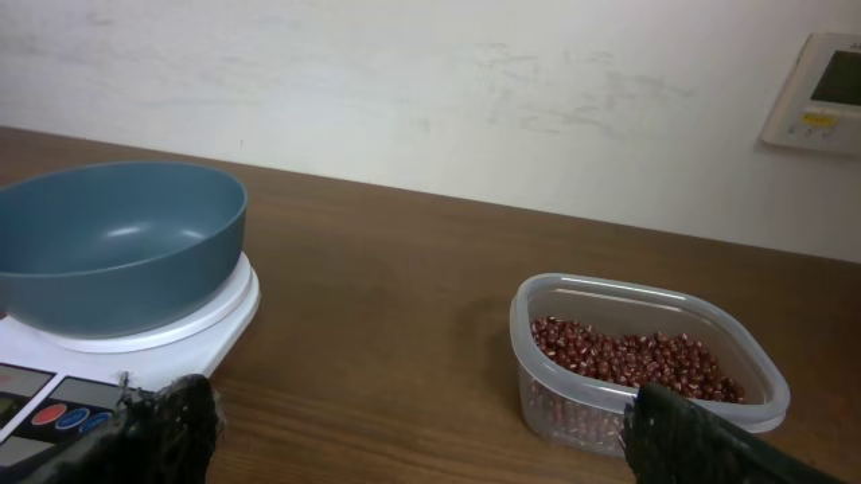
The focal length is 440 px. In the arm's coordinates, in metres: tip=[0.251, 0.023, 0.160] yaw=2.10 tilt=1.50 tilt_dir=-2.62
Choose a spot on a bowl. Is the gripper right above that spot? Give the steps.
Bowl: pixel (116, 249)
Going straight down, the gripper lands: below the image
Error right in the image ≈ -0.243 m
Error up in the image ≈ 0.236 m
Image right, in the arm's axes = (cos(yaw), sin(yaw)) = (cos(2.10), sin(2.10)) = (-0.505, 0.863)
Image up, in the arm's axes = (-sin(yaw), cos(yaw)) = (-0.863, -0.505)
Move = error right * image right + error up * image up = -0.243 * (-0.505, 0.863) + 0.236 * (-0.863, -0.505) = (-0.081, -0.329) m
Goal = tip + move = (0.251, 0.023) + (-0.081, -0.329) = (0.170, -0.306) m
Length of the move = sqrt((-0.081)^2 + (-0.329)^2) = 0.339 m
Lined up (within 0.02 m)? 0.339 >= 0.02, so no
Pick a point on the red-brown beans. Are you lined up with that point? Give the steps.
Red-brown beans: pixel (626, 362)
Going straight down, the gripper lands: below the image
Error right in the image ≈ 0.151 m
Error up in the image ≈ 0.159 m
Image right, in the arm's axes = (cos(yaw), sin(yaw)) = (cos(2.10), sin(2.10)) = (-0.505, 0.863)
Image up, in the arm's axes = (-sin(yaw), cos(yaw)) = (-0.863, -0.505)
Move = error right * image right + error up * image up = 0.151 * (-0.505, 0.863) + 0.159 * (-0.863, -0.505) = (-0.213, 0.050) m
Goal = tip + move = (0.251, 0.023) + (-0.213, 0.050) = (0.038, 0.073) m
Length of the move = sqrt((-0.213)^2 + 0.050^2) = 0.219 m
Lined up (within 0.02 m)? 0.219 >= 0.02, so no
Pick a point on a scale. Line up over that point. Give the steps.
Scale: pixel (215, 316)
Going straight down, the gripper lands: below the image
Error right in the image ≈ -0.139 m
Error up in the image ≈ 0.176 m
Image right, in the arm's axes = (cos(yaw), sin(yaw)) = (cos(2.10), sin(2.10)) = (-0.505, 0.863)
Image up, in the arm's axes = (-sin(yaw), cos(yaw)) = (-0.863, -0.505)
Move = error right * image right + error up * image up = -0.139 * (-0.505, 0.863) + 0.176 * (-0.863, -0.505) = (-0.082, -0.209) m
Goal = tip + move = (0.251, 0.023) + (-0.082, -0.209) = (0.169, -0.186) m
Length of the move = sqrt((-0.082)^2 + (-0.209)^2) = 0.225 m
Lined up before the move (within 0.02 m)? 0.225 >= 0.02, so no
